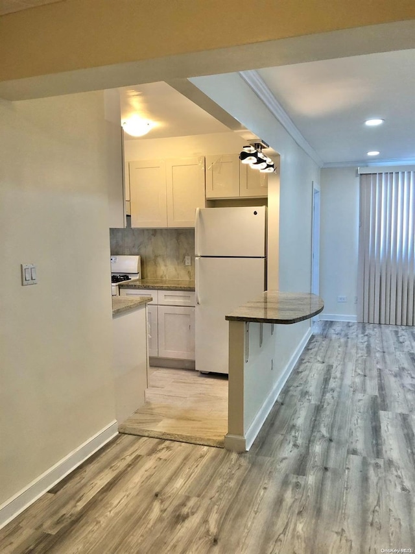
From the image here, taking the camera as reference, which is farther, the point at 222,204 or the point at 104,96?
the point at 222,204

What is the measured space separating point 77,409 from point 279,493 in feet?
4.08

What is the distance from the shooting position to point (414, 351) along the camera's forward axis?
16.7 ft

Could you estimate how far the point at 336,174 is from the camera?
6.68 metres

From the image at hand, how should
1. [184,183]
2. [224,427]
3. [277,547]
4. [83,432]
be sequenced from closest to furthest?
1. [277,547]
2. [83,432]
3. [224,427]
4. [184,183]

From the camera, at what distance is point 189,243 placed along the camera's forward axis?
497 centimetres

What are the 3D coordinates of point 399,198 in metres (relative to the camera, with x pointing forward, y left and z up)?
(6.36, -2.86, 1.16)

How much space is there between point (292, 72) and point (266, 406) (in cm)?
239

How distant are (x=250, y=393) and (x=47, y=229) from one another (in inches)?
65.4

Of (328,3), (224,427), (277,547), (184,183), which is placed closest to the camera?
(328,3)

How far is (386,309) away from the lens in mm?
6566

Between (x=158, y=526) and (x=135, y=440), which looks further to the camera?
(x=135, y=440)

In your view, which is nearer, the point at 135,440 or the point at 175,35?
the point at 175,35

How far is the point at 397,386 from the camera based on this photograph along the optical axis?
3.92m

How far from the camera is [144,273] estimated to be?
5.20 meters

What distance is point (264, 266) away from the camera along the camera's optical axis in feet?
13.1

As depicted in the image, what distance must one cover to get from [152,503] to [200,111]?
2.91 meters

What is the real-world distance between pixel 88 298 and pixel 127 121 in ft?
6.34

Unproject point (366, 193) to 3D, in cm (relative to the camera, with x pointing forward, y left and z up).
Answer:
(652, -243, 127)

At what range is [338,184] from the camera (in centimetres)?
670

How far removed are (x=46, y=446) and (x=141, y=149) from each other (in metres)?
3.44

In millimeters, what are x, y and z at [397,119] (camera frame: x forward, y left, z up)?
(4031, -1790, 1484)

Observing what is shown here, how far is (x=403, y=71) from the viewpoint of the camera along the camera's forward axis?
2.83 meters
